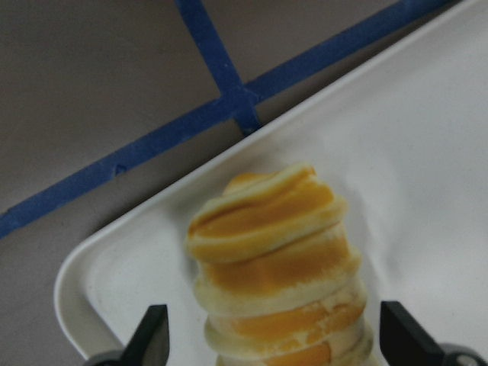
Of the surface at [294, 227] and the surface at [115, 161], the surface at [115, 161] is lower.
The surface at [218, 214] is 1.2 inches above the table.
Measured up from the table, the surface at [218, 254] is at 1.5 inches.
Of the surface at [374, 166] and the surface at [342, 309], the surface at [342, 309] is higher.
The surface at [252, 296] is 1.7 inches above the table.
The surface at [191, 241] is 1.2 inches above the table.
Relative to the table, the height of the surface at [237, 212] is 1.3 inches.
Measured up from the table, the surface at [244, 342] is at 1.6 inches.
